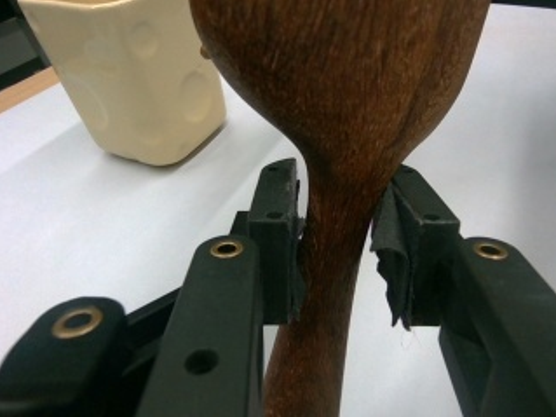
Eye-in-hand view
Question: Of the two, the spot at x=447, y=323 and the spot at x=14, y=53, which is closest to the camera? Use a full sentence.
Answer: Of the spot at x=447, y=323 and the spot at x=14, y=53, the camera is closer to the spot at x=447, y=323.

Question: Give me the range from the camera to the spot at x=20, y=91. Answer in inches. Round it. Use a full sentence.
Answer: The image puts the spot at x=20, y=91 at a depth of 18 inches.

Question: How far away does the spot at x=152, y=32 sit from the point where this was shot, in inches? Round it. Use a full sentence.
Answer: Along the camera's viewing axis, the spot at x=152, y=32 is 9 inches out.

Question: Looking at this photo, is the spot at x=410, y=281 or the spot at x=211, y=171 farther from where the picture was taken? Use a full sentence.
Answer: Between the spot at x=410, y=281 and the spot at x=211, y=171, the more distant from the lens is the spot at x=211, y=171.

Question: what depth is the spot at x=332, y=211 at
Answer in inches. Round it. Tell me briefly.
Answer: The depth of the spot at x=332, y=211 is 3 inches.

